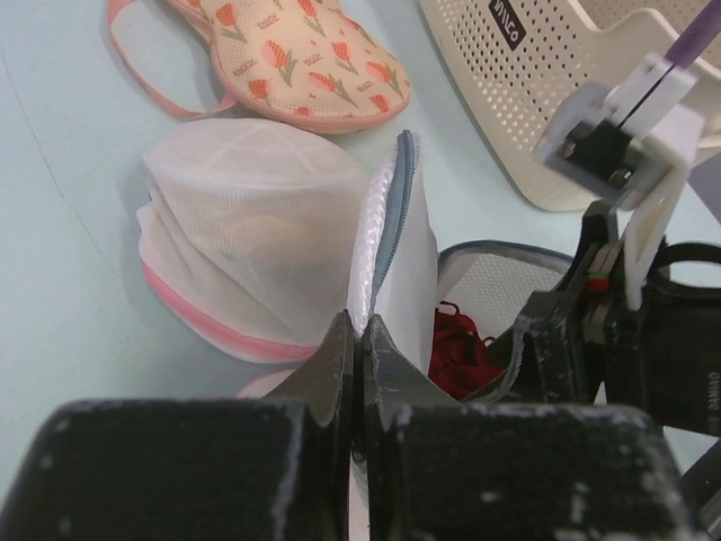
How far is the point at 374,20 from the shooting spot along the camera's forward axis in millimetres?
507

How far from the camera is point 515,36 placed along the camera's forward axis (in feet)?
1.313

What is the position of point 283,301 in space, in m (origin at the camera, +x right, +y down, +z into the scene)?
(-0.055, 0.019, 0.301)

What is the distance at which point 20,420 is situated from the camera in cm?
26.5

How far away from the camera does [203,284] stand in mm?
283

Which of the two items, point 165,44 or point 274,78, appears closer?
point 274,78

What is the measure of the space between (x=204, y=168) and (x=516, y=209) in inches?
12.42

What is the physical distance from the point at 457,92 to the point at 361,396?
483mm

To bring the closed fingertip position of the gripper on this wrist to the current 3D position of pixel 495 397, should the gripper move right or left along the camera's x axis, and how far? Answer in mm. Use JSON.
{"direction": "right", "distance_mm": 57}

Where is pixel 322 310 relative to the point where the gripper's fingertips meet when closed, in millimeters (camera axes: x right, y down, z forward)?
(-28, 9, 167)

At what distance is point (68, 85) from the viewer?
0.362m

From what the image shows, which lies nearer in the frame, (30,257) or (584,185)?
(584,185)

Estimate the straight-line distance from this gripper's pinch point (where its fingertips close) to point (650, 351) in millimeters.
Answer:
109

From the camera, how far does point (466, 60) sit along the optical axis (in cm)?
46.9

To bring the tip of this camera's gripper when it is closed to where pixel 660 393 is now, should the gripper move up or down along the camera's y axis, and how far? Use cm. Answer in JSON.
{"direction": "down", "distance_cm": 2.7}

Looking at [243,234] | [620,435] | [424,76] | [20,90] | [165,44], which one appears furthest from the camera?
[424,76]

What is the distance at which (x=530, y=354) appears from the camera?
0.159m

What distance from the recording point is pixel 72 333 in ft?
0.957

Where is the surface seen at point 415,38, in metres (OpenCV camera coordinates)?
(0.060, -0.277, 0.516)

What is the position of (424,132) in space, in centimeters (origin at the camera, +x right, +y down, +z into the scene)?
(6.2, -14.8, 45.9)

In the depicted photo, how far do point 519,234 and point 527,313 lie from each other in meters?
0.308

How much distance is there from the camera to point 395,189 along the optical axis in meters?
0.143

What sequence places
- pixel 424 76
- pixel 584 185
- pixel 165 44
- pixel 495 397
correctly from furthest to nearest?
pixel 424 76 > pixel 165 44 > pixel 495 397 > pixel 584 185

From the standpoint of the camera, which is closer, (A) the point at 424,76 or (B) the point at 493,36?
(B) the point at 493,36

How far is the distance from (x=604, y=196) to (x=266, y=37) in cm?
33.5

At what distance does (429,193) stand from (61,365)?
0.329m

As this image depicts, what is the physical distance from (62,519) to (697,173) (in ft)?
2.515
